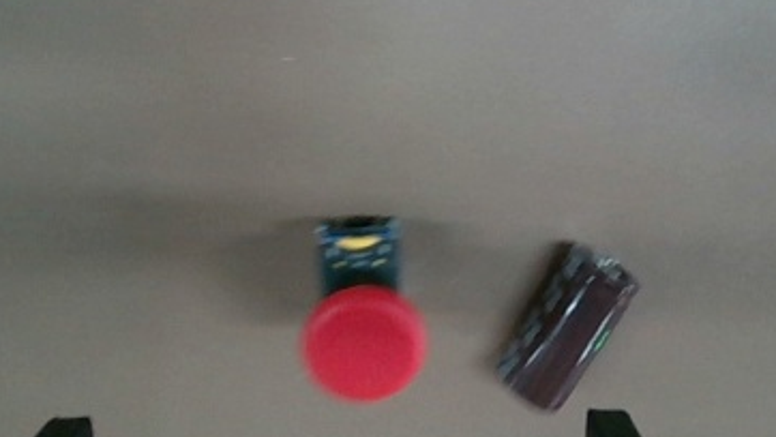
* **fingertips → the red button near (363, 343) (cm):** 9.0
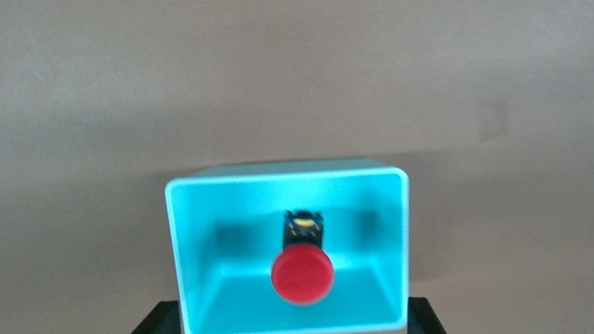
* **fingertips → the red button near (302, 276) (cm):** 6.3
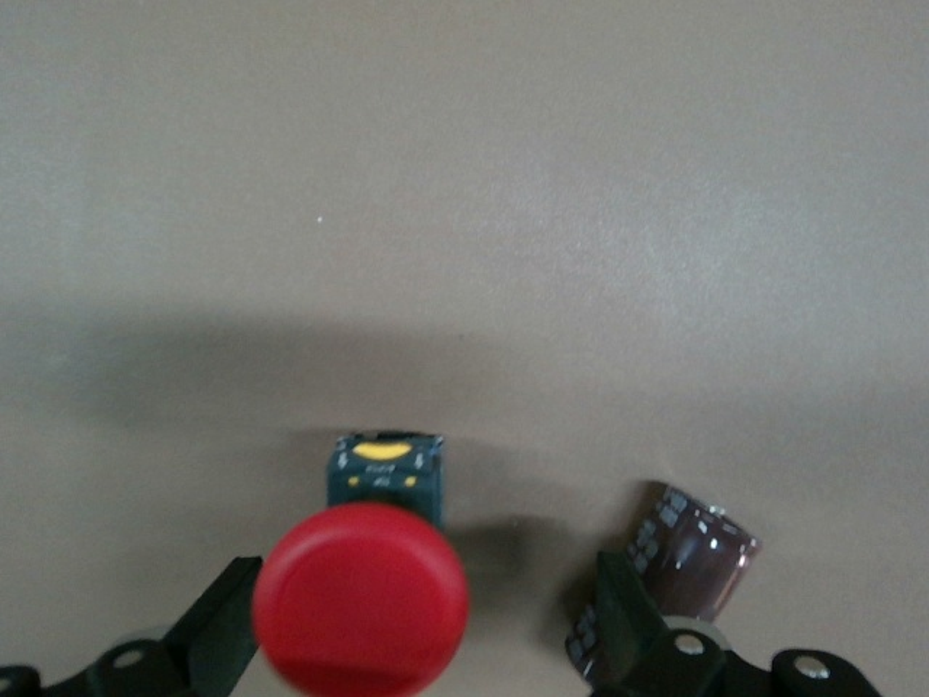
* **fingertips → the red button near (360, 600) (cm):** 7.0
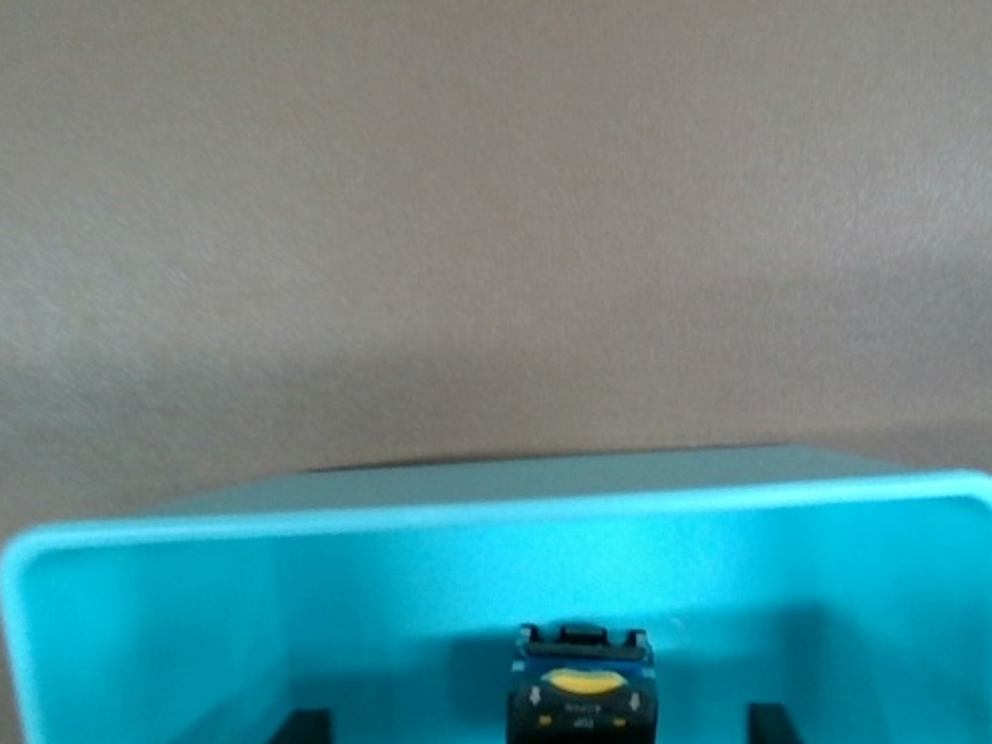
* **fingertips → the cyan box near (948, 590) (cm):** 8.7
